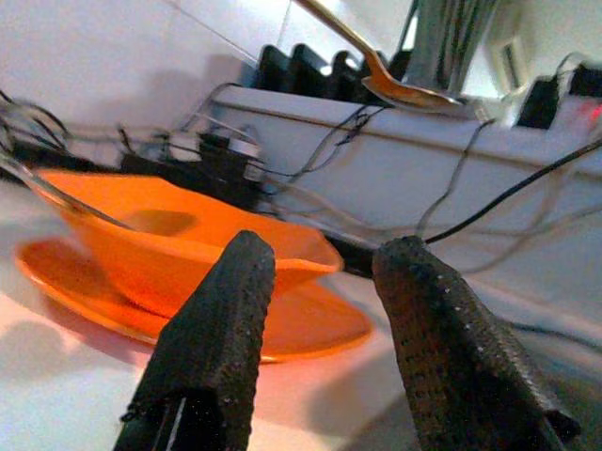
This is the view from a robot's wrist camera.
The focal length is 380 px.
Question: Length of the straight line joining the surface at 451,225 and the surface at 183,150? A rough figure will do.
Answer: 17 in

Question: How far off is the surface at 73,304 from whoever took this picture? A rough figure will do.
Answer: 7 in

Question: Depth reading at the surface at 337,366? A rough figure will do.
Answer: 9 in

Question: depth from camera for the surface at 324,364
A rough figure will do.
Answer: 9 in

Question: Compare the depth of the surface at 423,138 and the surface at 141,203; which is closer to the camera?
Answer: the surface at 141,203

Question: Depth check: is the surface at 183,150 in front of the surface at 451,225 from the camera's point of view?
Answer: no

